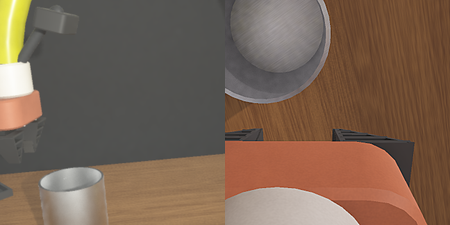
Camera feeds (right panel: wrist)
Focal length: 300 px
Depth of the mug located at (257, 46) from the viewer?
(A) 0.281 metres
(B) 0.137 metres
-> A
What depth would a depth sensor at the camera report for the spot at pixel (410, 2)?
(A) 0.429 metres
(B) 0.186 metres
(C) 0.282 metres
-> C
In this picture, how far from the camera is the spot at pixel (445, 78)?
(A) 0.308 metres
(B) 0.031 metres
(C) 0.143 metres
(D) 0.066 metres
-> A
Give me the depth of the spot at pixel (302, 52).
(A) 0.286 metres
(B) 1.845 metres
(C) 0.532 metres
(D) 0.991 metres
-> A
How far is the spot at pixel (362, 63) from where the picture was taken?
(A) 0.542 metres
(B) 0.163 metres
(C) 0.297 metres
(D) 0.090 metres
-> C
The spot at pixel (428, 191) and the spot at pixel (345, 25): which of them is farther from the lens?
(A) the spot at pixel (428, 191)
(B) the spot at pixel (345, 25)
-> A
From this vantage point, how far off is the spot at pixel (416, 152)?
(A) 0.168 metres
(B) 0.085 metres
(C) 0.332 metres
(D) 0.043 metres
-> C
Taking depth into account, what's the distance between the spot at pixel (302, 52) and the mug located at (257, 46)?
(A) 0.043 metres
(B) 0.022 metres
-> A
